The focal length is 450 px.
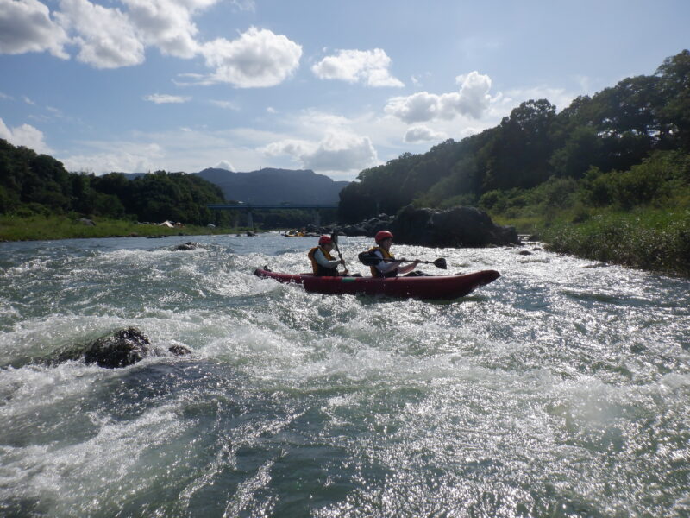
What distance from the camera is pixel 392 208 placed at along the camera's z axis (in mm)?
76875

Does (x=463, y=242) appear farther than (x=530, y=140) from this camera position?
No

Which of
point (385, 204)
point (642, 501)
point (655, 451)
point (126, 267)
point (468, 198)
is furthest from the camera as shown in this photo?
point (385, 204)

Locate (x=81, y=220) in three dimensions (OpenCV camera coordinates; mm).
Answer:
(-21332, -3107, 36281)

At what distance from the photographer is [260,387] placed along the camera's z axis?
12.9 ft

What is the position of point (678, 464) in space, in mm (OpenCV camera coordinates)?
(1992, 1224, 2678)

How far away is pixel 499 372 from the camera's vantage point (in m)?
4.20

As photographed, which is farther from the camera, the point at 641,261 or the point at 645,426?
the point at 641,261

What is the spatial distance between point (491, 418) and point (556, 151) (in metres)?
40.5

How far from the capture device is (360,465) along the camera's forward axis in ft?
8.86

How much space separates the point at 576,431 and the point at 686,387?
1.45 m

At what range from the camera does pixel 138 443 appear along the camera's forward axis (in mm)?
2965

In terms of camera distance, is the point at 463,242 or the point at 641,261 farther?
the point at 463,242

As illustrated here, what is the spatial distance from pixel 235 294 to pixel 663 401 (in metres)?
6.92

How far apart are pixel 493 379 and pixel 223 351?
9.24 feet

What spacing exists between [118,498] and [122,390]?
1.47 metres

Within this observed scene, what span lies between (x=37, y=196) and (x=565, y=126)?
53.9 meters

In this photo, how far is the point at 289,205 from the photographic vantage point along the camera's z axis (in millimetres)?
78438

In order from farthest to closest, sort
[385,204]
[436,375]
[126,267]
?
[385,204] → [126,267] → [436,375]

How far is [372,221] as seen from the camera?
36438 mm

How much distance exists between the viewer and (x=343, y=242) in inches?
1139

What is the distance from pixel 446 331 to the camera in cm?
581

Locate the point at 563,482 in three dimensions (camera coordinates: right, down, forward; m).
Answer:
(1.23, 1.25, 2.52)
